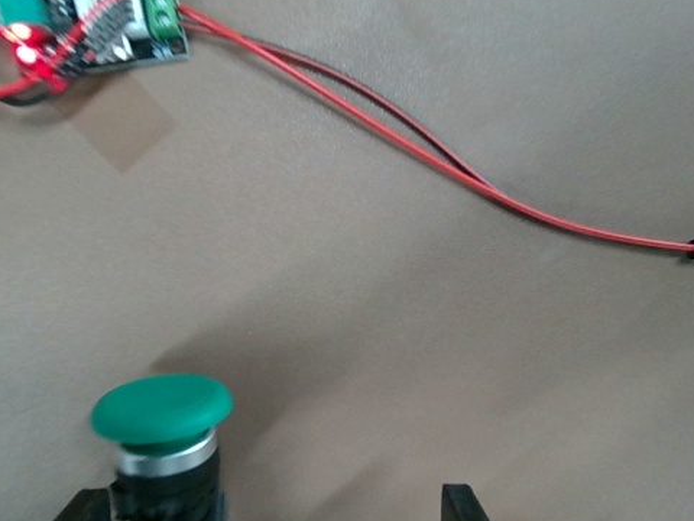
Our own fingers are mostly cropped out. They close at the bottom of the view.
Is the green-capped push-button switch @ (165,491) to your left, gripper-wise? yep
